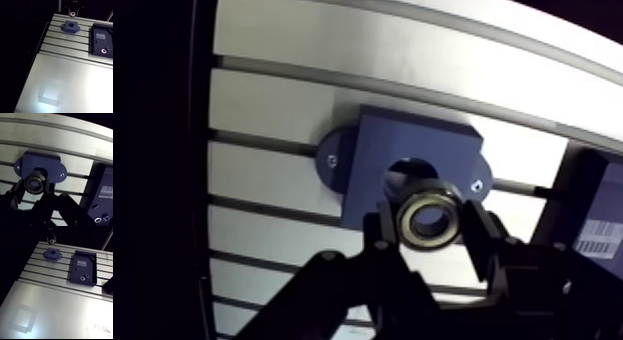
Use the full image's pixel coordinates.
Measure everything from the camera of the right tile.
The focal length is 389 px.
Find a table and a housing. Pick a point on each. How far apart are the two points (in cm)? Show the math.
Table: pixel (301, 46), depth ~ 22.3 cm
Housing: pixel (370, 146), depth ~ 22.4 cm
Difference in the image plane ~ 7.4 cm
Depth difference = 22.4 - 22.3 = 0.1 cm
Distance = sqrt(difference in the image plane**2 + depth difference**2) = sqrt(7.4**2 + 0.1**2) = 7.4 cm
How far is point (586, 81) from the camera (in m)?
0.230
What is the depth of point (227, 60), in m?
0.234
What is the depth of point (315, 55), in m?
0.226
